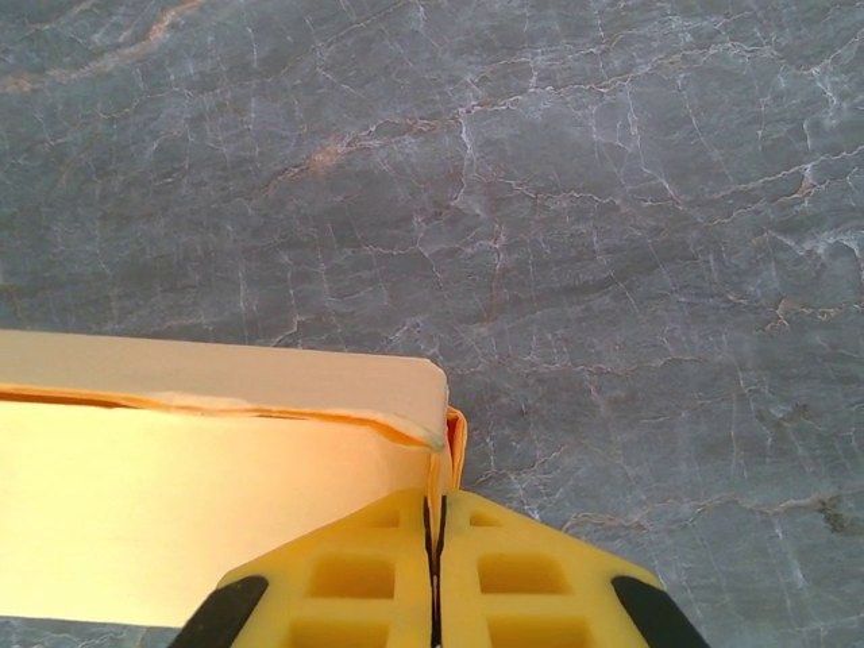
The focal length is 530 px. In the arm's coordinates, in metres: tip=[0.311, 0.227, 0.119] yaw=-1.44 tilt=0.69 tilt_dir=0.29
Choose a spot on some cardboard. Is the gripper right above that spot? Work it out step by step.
Cardboard: at (164, 462)
Spot straight below the gripper: (475, 477)
Error right in the picture ≈ -0.052 m
Error up in the picture ≈ 0.010 m
Picture right, in the arm's axes = (cos(yaw), sin(yaw)) = (cos(-1.44), sin(-1.44)) = (0.130, -0.991)
Picture up, in the arm's axes = (-sin(yaw), cos(yaw)) = (0.991, 0.130)
Move = error right * picture right + error up * picture up = -0.052 * (0.130, -0.991) + 0.010 * (0.991, 0.130) = (0.003, 0.053) m
Target = tip + move = (0.311, 0.227) + (0.003, 0.053) = (0.314, 0.280) m
Distance to move = sqrt(0.003^2 + 0.053^2) = 0.053 m
Lined up (within 0.02 m)? 0.053 >= 0.02, so no
